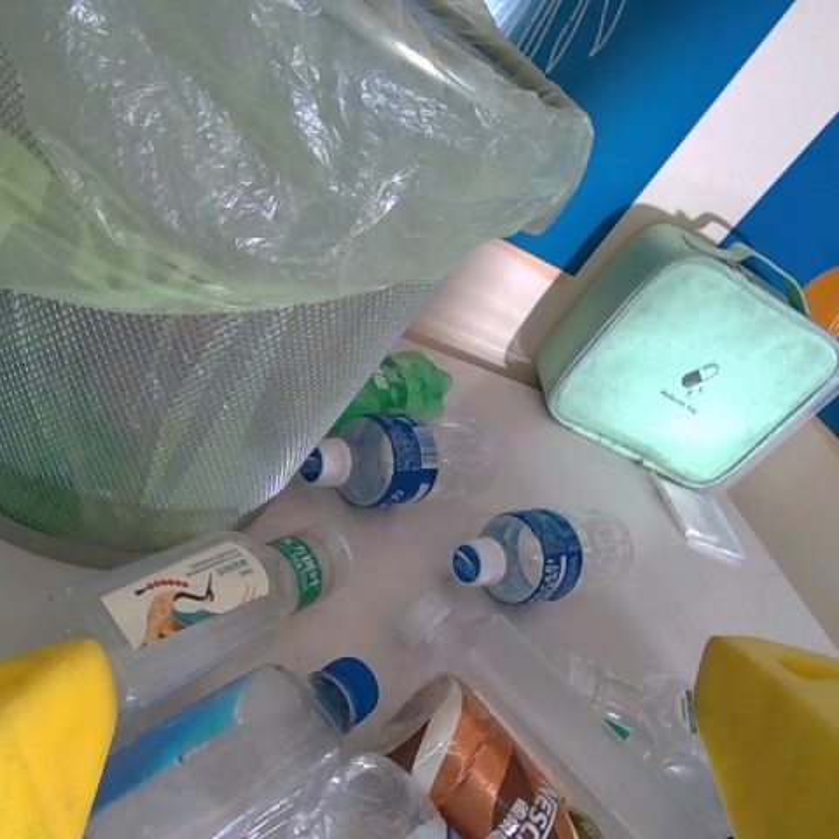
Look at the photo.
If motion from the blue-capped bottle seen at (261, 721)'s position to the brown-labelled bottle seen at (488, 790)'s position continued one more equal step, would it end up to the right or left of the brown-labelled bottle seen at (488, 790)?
right
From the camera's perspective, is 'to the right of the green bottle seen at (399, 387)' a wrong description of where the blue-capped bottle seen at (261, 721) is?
yes
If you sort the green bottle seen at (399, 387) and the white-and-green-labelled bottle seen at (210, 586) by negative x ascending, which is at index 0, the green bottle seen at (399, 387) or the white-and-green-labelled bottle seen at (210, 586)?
the green bottle
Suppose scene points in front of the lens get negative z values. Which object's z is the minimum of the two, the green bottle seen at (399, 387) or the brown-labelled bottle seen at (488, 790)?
the green bottle
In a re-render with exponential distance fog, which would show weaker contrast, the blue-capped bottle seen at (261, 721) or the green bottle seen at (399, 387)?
the green bottle
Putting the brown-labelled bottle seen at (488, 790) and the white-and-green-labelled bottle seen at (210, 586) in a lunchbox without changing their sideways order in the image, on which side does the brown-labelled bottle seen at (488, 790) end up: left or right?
right
